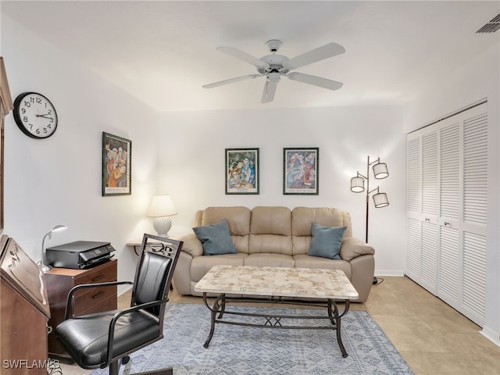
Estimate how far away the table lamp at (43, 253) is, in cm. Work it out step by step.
Edge pixels: (61, 224), (42, 271)
Physical span ≈ 39.1 cm
Span in the image = √((61 - 42)² + (271 - 224)²) = 51 px
Focal length ≈ 270 px
Distance from the camera = focal length · physical span / span in the image = 270 · 39.1 / 51 = 207.0 cm
